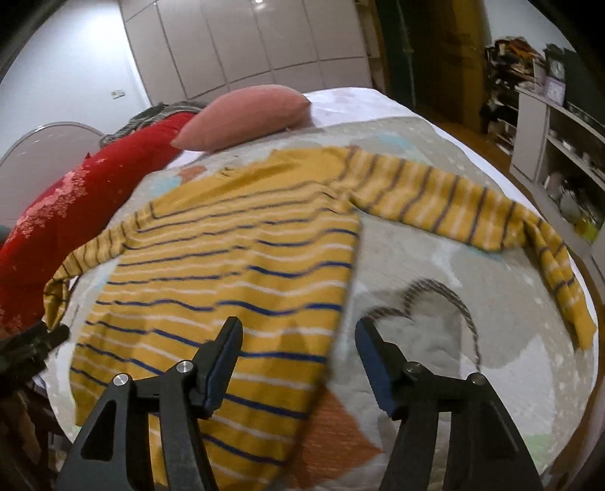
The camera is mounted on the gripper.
Hey, which is nearer the camera, the spot at (x=221, y=234) or the spot at (x=222, y=132)?

The spot at (x=221, y=234).

Hey, which is nearer the camera, the spot at (x=329, y=164) or the spot at (x=475, y=258)?

The spot at (x=475, y=258).

Hey, which is nearer the camera, the spot at (x=385, y=88) or the spot at (x=242, y=266)?

The spot at (x=242, y=266).

Camera distance of the spot at (x=115, y=189)?

50.0 cm.

The spot at (x=475, y=258) is how far from the spot at (x=385, y=88)?

281.9 cm.

